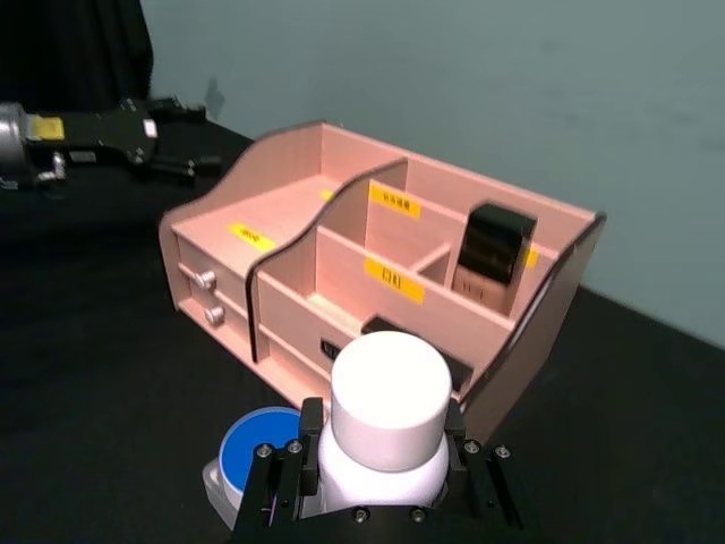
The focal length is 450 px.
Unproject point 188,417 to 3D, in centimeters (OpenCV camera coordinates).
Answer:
(-11.9, 10.1, 30.9)

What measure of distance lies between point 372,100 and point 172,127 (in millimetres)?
428

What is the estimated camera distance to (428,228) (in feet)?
1.103

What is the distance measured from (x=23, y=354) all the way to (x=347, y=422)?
346 mm

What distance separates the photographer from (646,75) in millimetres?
385

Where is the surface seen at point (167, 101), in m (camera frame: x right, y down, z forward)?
(-0.186, -0.166, 0.430)

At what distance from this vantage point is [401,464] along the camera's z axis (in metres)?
0.123

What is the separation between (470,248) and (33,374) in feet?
1.088

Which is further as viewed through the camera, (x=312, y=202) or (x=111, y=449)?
(x=312, y=202)

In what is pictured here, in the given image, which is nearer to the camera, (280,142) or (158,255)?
(280,142)

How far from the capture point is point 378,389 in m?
0.124

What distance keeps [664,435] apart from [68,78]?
1127 millimetres

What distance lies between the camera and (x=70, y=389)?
0.323m

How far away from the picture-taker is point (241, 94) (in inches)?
31.01

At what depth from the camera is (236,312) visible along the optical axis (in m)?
0.345

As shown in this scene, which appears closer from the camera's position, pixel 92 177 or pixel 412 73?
pixel 412 73

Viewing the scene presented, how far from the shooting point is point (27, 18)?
0.842 metres

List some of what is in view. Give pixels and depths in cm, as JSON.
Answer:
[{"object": "box", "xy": [283, 146], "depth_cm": 41.9}, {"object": "cap", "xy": [385, 404], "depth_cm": 12.0}]
